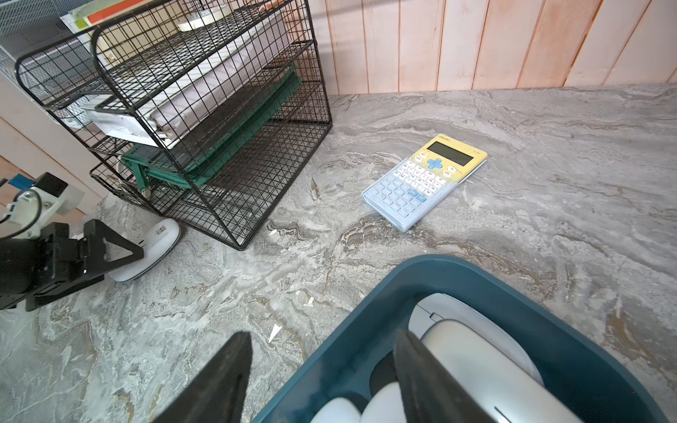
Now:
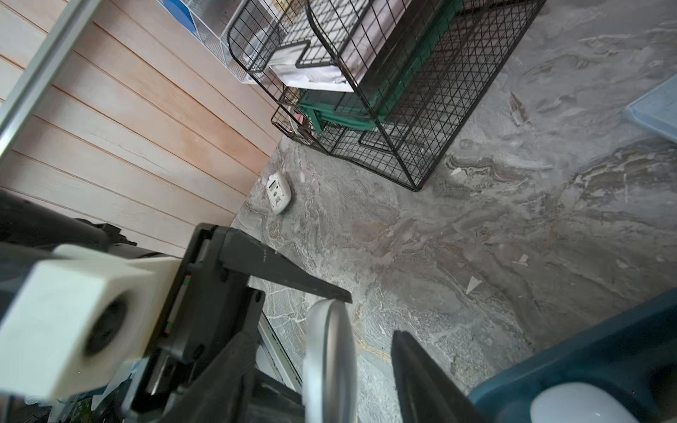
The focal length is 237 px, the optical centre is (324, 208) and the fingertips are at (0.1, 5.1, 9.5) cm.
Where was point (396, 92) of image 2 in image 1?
[223, 159]
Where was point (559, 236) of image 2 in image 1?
[332, 279]
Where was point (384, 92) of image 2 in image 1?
[209, 157]
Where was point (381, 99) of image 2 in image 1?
[207, 163]
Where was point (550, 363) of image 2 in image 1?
[300, 376]
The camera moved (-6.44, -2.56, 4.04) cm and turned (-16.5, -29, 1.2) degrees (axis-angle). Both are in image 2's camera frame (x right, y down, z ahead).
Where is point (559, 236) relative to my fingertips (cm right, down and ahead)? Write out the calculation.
In image 1: (332, 279)
Lens distortion: small
Without the rotation = (332, 279) rotated by (16.5, 29, -1.2) degrees = (464, 211)
Shift in x = 464 - 559 = -95 px
Pixels from centre = 464 - 324 = 140 px
Depth = (focal length × move right - pixels from centre × move ahead) / shift = (237 × (-6.44) - 140 × 4.04) / (-95) = (-1526.28 - 565.6) / (-95) = -2091.88 / (-95) = 22.0 cm
Right of the camera = (x - centre x) × depth / focal length = (559 - 324) × 22.0 / 237 = 21.8 cm
Down from the camera = (y - centre y) × depth / focal length = (236 - 208) × 22.0 / 237 = 2.6 cm
From the fingertips = (right, down, depth) - fingertips = (21.8, 2.6, 22.0) - (0.1, 5.1, 9.5) = (21.7, -2.5, 12.5) cm
If I closed now, would that point be between the fingertips? no
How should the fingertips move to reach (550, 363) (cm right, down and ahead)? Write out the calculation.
In image 1: (300, 376)
Lens distortion: small
Without the rotation = (300, 376) rotated by (16.5, 29, -1.2) degrees = (424, 296)
Shift in x = 424 - 550 = -126 px
Pixels from centre = 424 - 324 = 100 px
Depth = (focal length × move right - pixels from centre × move ahead) / shift = (237 × (-6.44) - 100 × 4.04) / (-126) = (-1526.28 - 404) / (-126) = -1930.28 / (-126) = 15.3 cm
Right of the camera ≈ 14.6 cm
Down from the camera ≈ 9.3 cm
From the fingertips = (right, down, depth) - fingertips = (14.6, 9.3, 15.3) - (0.1, 5.1, 9.5) = (14.5, 4.2, 5.8) cm
If I closed now, would that point be between the fingertips? no
